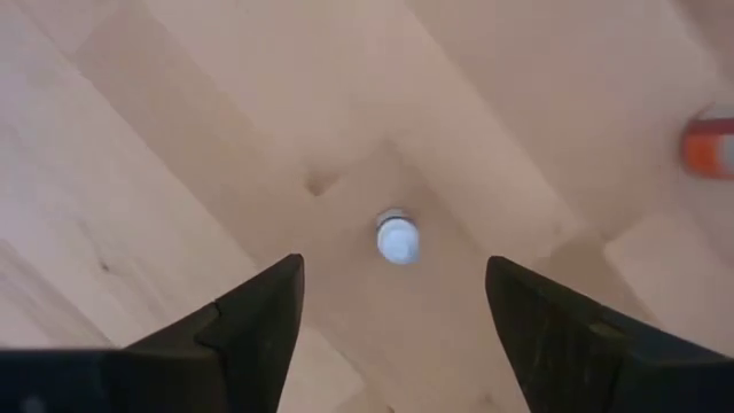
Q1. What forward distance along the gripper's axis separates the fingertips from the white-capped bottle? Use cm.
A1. Close to 4.3 centimeters.

